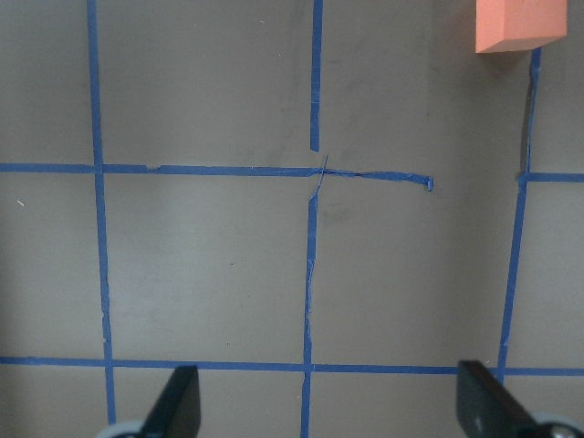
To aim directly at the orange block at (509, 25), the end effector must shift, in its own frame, up.
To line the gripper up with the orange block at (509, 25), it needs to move 0.191 meters to the right.
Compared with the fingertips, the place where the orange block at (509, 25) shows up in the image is higher.
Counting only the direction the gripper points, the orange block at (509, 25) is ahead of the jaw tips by 0.257 meters.
